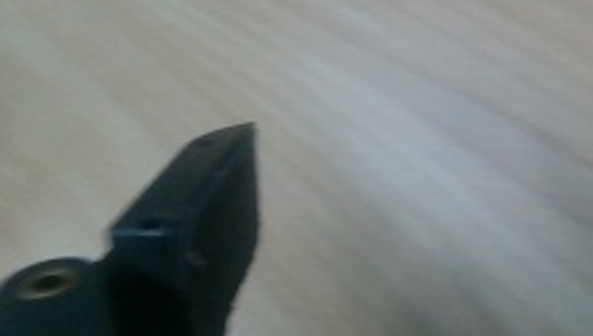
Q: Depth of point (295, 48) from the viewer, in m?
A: The depth is 0.187 meters.
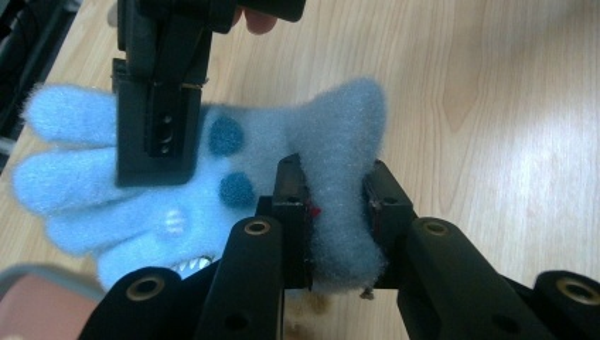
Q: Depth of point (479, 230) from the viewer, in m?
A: The depth is 0.194 meters.
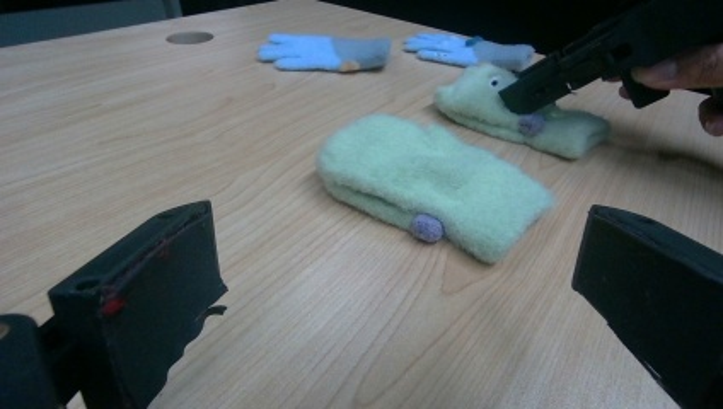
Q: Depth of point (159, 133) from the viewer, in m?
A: The depth is 0.247 meters.
